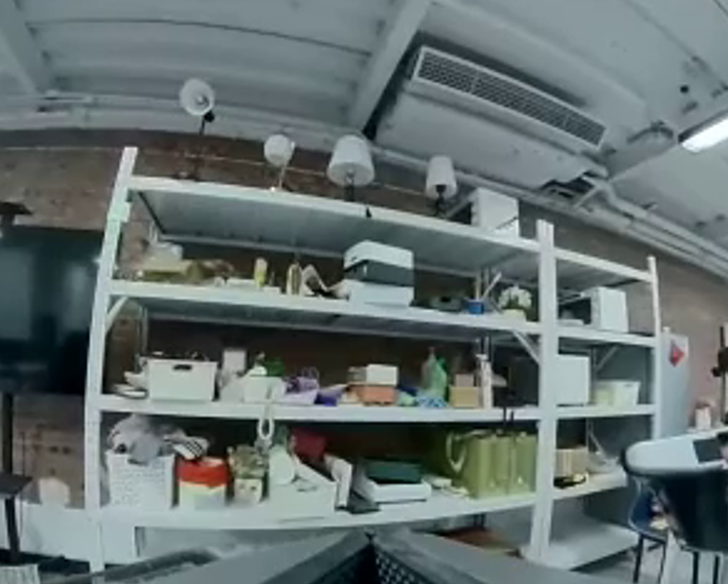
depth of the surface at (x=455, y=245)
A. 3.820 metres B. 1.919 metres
B
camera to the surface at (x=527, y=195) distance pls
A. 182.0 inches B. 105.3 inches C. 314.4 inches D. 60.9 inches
B
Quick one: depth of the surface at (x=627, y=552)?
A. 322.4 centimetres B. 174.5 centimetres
B
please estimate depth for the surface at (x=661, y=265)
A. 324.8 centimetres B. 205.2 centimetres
A
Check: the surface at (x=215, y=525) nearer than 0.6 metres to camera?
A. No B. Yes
A
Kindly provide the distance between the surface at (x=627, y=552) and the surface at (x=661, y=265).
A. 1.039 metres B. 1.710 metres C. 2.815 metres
C
